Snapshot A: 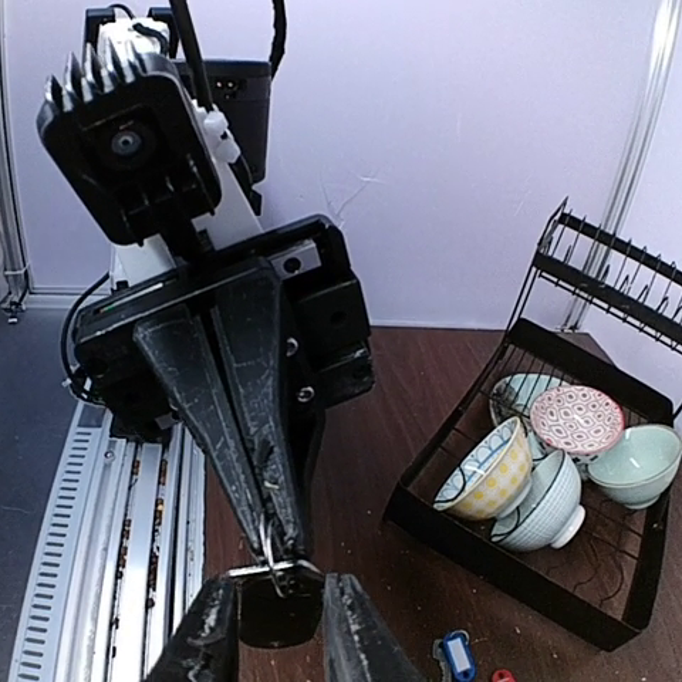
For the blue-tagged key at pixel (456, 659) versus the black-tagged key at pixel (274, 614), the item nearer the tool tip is the black-tagged key.
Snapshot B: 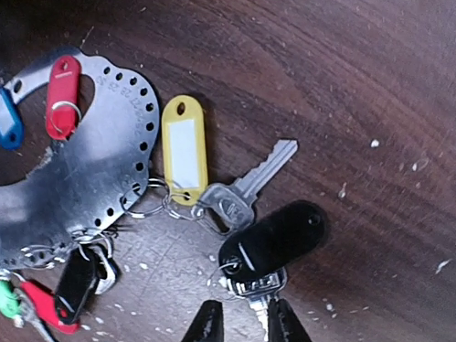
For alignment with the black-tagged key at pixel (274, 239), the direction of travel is right.
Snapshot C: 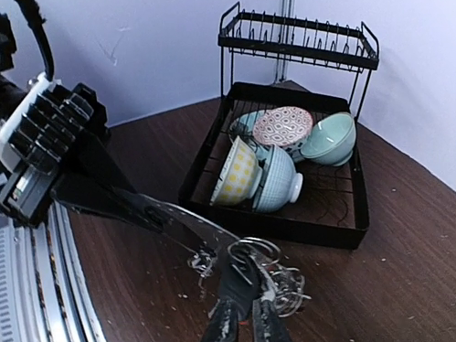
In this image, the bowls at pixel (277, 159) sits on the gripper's right.
